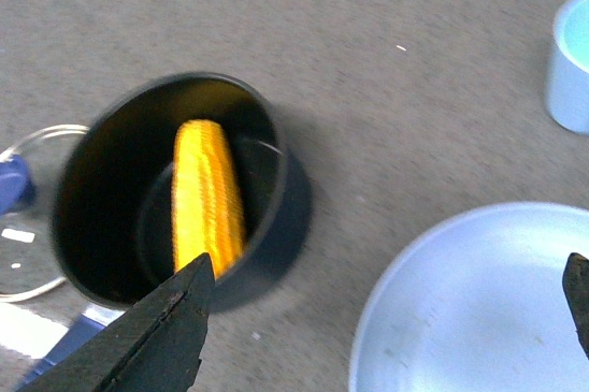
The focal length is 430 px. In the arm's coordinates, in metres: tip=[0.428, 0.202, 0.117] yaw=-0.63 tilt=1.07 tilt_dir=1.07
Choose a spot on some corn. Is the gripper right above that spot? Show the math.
Corn: at (206, 201)
Where the gripper would land: (427, 362)
Error right in the picture ≈ -0.146 m
Error up in the picture ≈ 0.103 m
Picture right, in the arm's axes = (cos(yaw), sin(yaw)) = (cos(-0.63), sin(-0.63)) = (0.808, -0.589)
Picture up, in the arm's axes = (-sin(yaw), cos(yaw)) = (0.589, 0.808)
Move = error right * picture right + error up * picture up = -0.146 * (0.808, -0.589) + 0.103 * (0.589, 0.808) = (-0.057, 0.169) m
Goal = tip + move = (0.428, 0.202) + (-0.057, 0.169) = (0.371, 0.371) m
Distance to move = sqrt((-0.057)^2 + 0.169^2) = 0.178 m
Lined up (within 0.02 m)? 0.178 >= 0.02, so no
